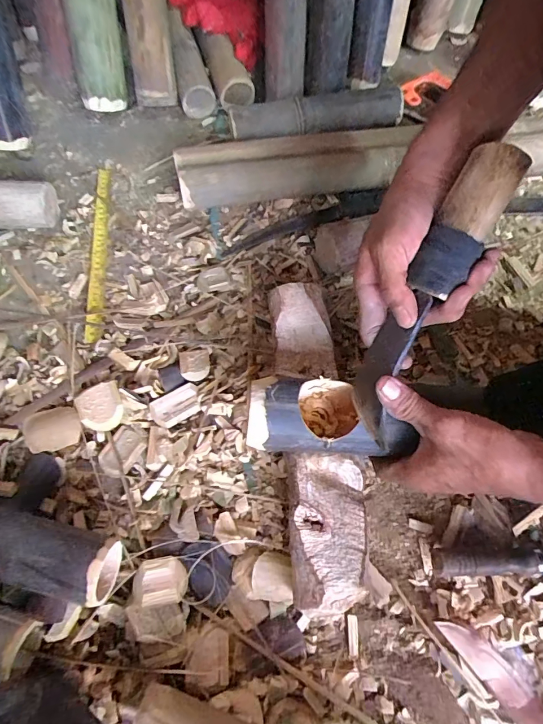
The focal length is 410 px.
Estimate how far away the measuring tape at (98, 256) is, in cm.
56.5
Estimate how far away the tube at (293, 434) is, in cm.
38.5
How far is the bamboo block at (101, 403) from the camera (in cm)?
46.3
